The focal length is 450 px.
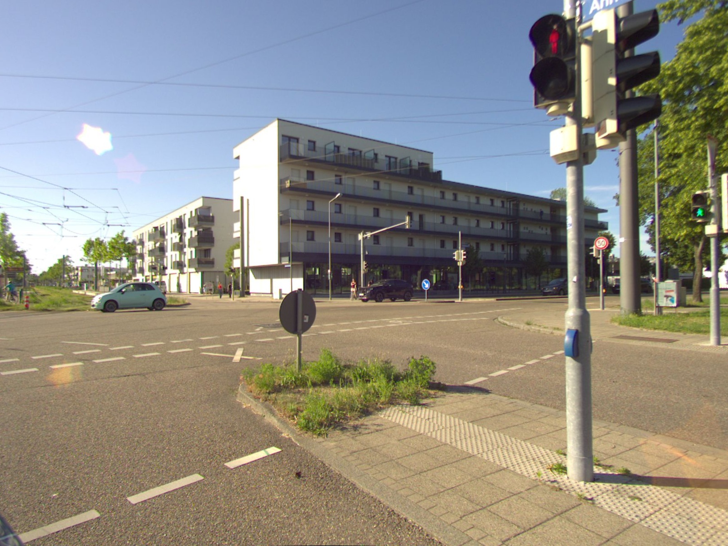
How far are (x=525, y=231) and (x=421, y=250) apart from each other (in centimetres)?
2021

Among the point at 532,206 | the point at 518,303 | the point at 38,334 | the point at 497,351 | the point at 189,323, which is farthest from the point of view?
the point at 532,206

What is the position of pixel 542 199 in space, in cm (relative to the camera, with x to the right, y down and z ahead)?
(2441, -986, 6457)

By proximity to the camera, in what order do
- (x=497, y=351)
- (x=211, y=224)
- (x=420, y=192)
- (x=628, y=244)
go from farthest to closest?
(x=211, y=224) > (x=420, y=192) > (x=628, y=244) > (x=497, y=351)

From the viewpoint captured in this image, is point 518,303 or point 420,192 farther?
point 420,192

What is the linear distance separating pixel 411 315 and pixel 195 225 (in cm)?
5132

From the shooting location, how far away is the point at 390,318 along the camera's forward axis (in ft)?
53.5

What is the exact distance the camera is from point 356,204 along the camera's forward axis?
4699 centimetres

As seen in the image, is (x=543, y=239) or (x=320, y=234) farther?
(x=543, y=239)

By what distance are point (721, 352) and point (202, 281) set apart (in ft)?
200

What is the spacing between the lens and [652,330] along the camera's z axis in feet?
39.1

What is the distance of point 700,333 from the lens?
11.1 metres

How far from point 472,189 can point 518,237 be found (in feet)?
32.1

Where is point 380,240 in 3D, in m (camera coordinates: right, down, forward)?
(1.72, -3.45, 49.21)

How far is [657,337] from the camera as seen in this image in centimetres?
1058

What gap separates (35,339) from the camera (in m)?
10.4

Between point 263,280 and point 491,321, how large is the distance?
36.1 metres

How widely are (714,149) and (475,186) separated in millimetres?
44598

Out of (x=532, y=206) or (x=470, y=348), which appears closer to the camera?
(x=470, y=348)

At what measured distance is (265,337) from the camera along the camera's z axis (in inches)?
421

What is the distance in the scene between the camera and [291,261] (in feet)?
132

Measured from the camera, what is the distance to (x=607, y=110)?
3.01 metres

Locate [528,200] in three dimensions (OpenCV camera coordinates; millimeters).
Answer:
(22751, -9825, 64979)
